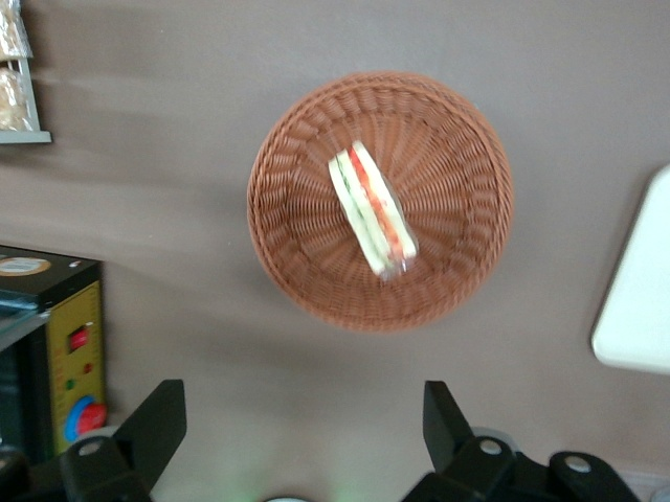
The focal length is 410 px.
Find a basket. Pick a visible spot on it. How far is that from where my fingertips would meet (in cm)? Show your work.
Where the fingertips would meet: at (307, 386), depth ≈ 16.3 cm
Basket: at (287, 246), depth ≈ 50.3 cm
Forward = object depth − fingertip depth = 50.3 − 16.3 = 34.0 cm
Right of the fingertips ≈ -5.0 cm
Down from the fingertips ≈ -6.5 cm
Distance = √(forward² + right² + down²) = √(34.0² + (-5.0)² + (-6.5)²) = 35.0 cm
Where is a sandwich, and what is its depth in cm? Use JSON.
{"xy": [372, 214], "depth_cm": 41.1}
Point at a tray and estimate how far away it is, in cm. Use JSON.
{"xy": [639, 298], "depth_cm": 52.8}
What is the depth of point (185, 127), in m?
0.486
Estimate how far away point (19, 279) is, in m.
0.451
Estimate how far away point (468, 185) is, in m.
0.480
